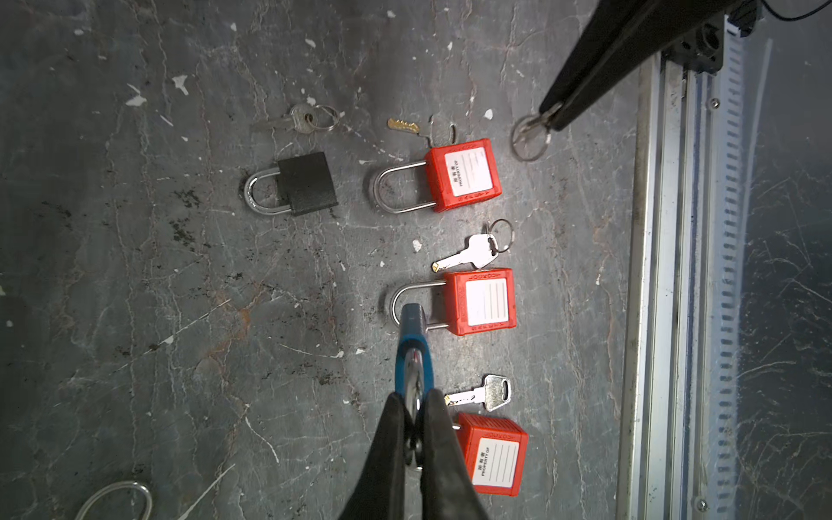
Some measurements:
If things can only be pushed rightward in the camera's view, which of the silver key @ [492, 394] or the black padlock @ [304, 177] should be pushed to widen the gap between them?
Options: the black padlock | the silver key
the silver key
If the robot clears objects from left to right in the image, which does it pick first, the black padlock @ [304, 177] or the silver key @ [492, 394]?
Options: the black padlock | the silver key
the black padlock
Plotting raw top-origin pixel (x, y) centers on a standard y-up chart, which point sits nearer the chart's top, the red padlock @ [463, 181] or the silver key @ [492, 394]?
Options: the silver key | the red padlock
the silver key
